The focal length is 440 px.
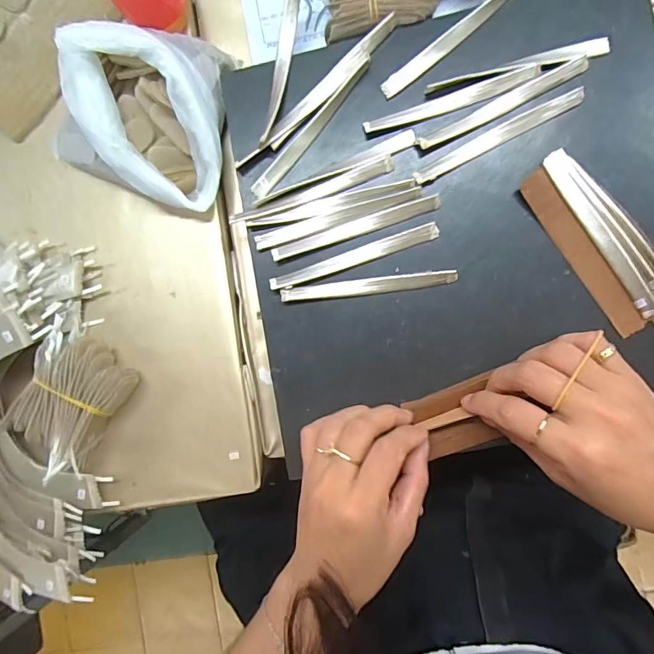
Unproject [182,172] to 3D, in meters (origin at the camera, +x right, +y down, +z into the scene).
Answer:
(-0.108, -0.116, 0.329)

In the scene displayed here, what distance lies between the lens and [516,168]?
303 mm

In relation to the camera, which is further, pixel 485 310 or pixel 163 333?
pixel 163 333

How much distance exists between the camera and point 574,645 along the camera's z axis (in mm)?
327

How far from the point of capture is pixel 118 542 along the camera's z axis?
3.270 feet

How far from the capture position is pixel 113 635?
1.109 meters

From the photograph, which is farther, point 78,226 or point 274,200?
point 78,226

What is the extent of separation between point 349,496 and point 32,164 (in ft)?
1.173

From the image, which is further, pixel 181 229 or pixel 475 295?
pixel 181 229

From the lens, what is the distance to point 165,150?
1.066 feet

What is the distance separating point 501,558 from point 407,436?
17.1cm

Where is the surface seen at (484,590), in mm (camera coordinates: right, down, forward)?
(118, 198, 329)

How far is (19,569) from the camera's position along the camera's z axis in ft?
1.026

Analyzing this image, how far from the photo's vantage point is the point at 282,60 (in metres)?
0.320

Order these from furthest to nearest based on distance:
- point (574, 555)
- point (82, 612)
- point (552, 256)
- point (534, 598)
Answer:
point (82, 612) > point (574, 555) > point (534, 598) > point (552, 256)

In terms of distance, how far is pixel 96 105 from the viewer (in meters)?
0.304

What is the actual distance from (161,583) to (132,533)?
0.574ft

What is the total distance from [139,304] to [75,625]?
114.5 cm

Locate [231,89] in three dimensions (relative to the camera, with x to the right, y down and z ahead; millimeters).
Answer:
(-72, -177, 328)

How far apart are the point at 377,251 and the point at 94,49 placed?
23.5cm

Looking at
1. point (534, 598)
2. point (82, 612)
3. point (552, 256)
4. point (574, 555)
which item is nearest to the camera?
point (552, 256)

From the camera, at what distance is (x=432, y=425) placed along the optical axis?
11.34 inches

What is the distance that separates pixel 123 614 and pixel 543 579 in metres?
1.141
